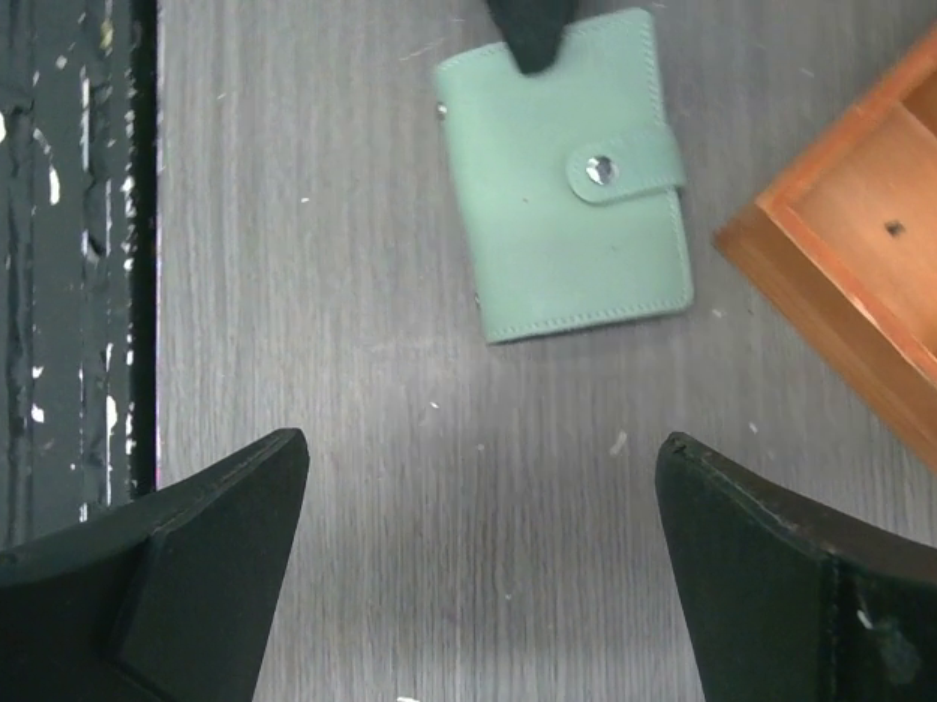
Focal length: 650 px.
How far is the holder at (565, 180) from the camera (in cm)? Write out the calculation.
Real size ≈ 9.2 cm
Opposite edges: (545, 70), (598, 326)
Size in pixels = √((598 - 545)² + (326 - 70)²) = 261 px
Distance from the camera = focal length · real size / size in pixels = 650 · 9.2 / 261 = 22.9 cm
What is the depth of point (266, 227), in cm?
24.8
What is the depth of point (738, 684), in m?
0.10
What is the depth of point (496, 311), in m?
0.23
